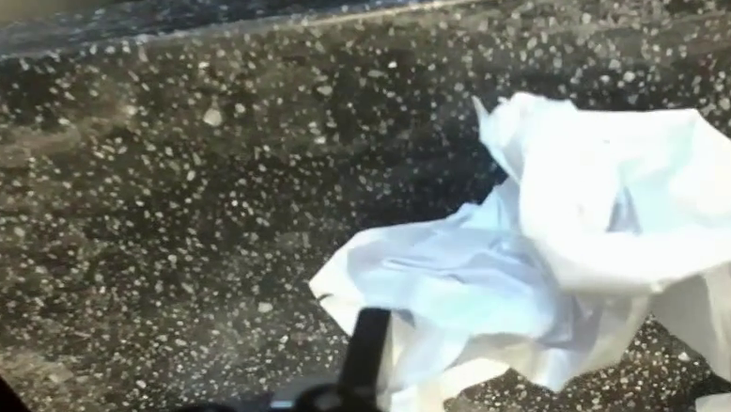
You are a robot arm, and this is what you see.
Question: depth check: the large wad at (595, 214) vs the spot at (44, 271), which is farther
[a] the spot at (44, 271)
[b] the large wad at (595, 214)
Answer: a

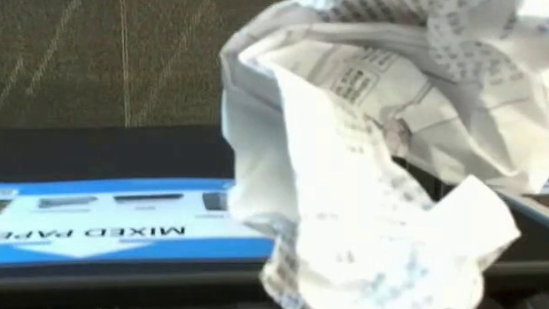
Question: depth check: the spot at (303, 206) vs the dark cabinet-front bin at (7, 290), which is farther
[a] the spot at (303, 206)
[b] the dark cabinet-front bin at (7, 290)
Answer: b

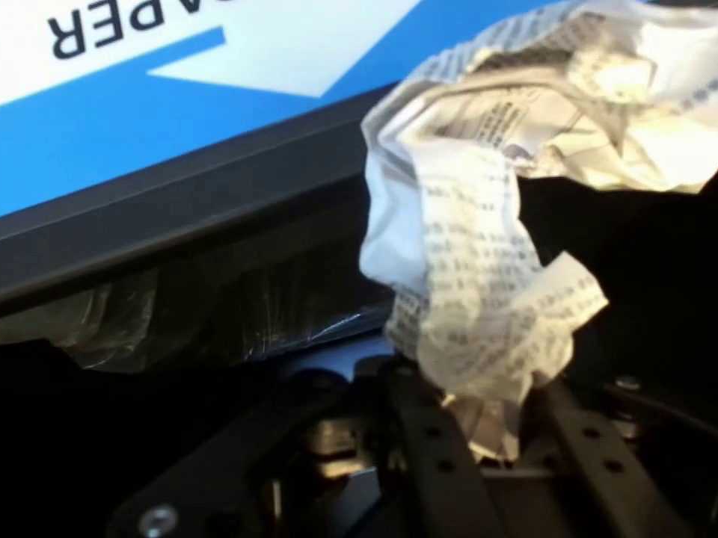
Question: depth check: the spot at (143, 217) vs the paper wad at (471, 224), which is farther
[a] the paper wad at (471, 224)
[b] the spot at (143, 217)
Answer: b

